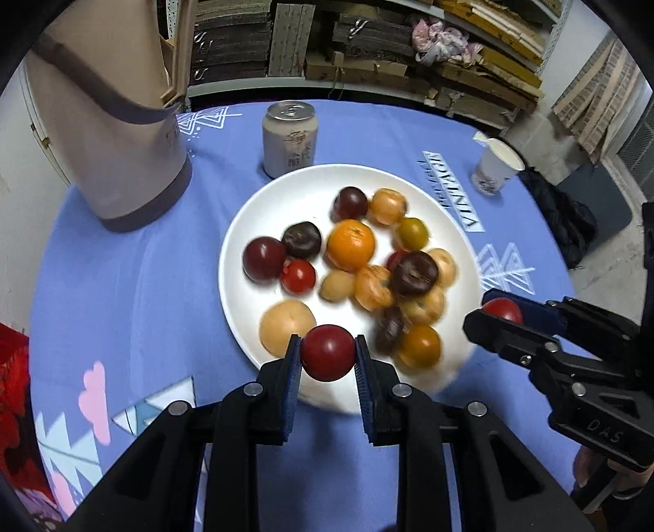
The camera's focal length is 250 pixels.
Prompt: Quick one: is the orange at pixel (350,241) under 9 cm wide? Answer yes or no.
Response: Yes

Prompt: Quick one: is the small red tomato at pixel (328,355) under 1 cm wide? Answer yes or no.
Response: No

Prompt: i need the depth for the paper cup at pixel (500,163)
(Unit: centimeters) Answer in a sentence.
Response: From the viewpoint of this photo, the paper cup at pixel (500,163) is 28.6 cm away.

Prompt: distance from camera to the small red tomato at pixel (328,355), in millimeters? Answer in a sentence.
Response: Looking through the camera, the small red tomato at pixel (328,355) is about 104 mm away.

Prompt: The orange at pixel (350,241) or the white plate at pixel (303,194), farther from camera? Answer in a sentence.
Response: Between the orange at pixel (350,241) and the white plate at pixel (303,194), the more distant from the lens is the white plate.

